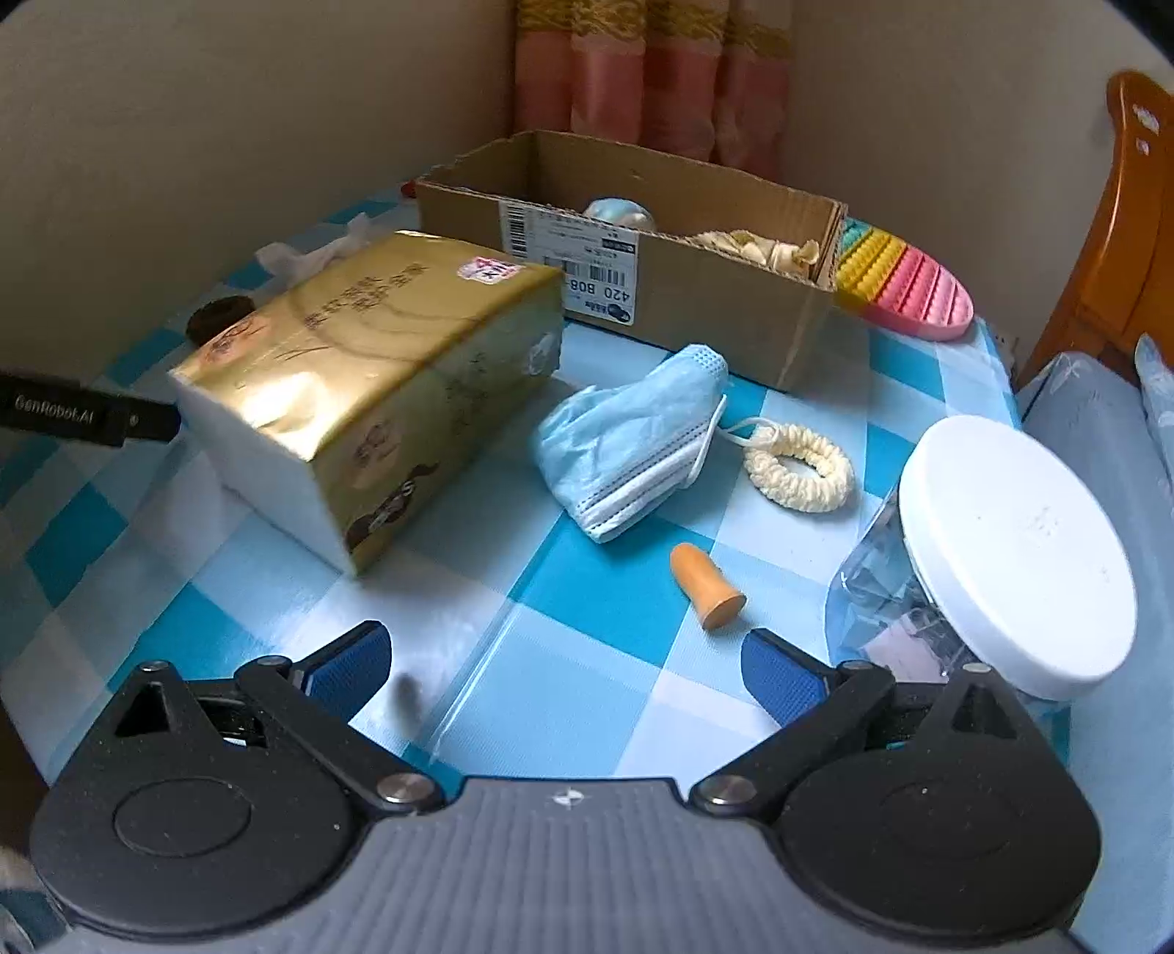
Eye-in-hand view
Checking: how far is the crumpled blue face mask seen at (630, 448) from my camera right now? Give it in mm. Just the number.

186

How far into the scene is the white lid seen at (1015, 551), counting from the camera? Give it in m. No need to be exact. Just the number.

0.11

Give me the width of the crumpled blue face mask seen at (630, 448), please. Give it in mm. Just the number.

44

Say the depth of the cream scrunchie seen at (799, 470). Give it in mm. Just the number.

217

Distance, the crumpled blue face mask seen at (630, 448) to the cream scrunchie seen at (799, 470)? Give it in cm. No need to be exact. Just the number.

8

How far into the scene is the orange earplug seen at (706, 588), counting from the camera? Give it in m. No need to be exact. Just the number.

0.17

